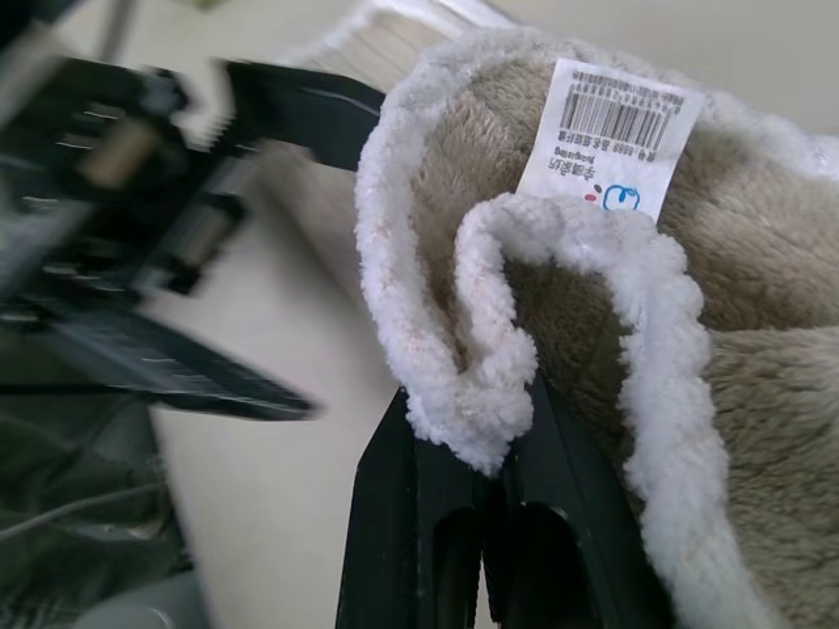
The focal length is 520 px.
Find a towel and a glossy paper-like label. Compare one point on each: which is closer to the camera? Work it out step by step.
Towel: at (734, 395), depth ≈ 7.6 cm
Glossy paper-like label: at (616, 138), depth ≈ 9.7 cm
Compare the depths: 7.6 < 9.7
Closer to the camera: towel
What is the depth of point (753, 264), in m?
0.099
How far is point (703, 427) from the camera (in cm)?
5.8
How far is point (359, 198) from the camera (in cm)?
7.7
